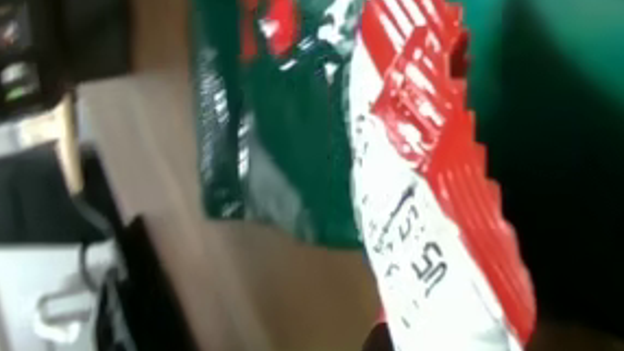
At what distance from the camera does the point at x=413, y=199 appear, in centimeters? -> About 7 centimeters.
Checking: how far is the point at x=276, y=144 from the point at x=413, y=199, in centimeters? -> ~8 centimeters
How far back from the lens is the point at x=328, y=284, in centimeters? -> Approximately 19 centimeters.
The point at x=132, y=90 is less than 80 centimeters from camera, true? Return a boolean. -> True
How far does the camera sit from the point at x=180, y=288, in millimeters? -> I'd say 386 millimeters.
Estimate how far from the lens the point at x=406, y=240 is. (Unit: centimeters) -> Depth: 7 centimeters.
